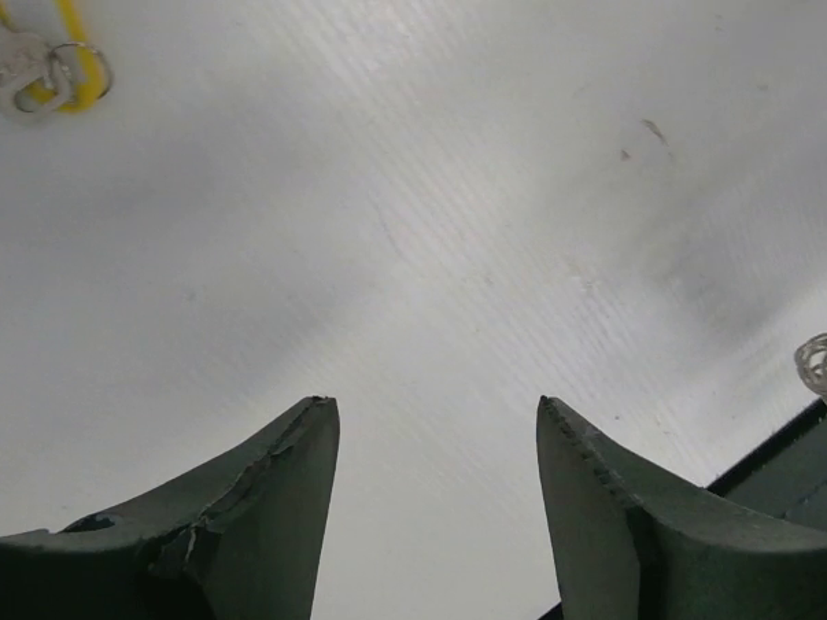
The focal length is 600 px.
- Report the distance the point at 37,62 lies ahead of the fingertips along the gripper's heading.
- The approach-axis offset between the TCP and the point at 37,62 is 92 millimeters.
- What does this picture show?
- Two dark gripper fingers reach over a mostly empty, marked pale surface, with a yellow item and metal rings at the top left and a bit of metal at the right edge.
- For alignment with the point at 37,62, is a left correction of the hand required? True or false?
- true
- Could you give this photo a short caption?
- Gripper over a mostly bare surface
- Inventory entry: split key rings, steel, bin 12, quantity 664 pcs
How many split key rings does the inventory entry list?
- The entry lists 664 pcs of split key rings.
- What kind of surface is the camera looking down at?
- A scuffed, whitish flat surface
